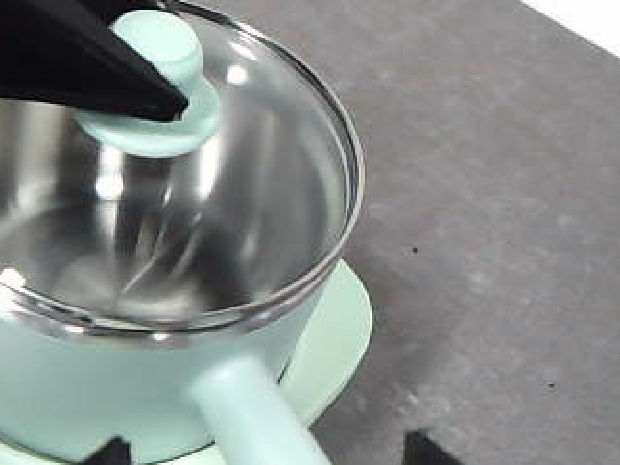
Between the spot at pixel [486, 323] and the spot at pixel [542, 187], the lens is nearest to the spot at pixel [486, 323].
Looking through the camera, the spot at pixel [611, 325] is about 20 inches away.
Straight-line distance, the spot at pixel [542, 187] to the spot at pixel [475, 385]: 7 inches.
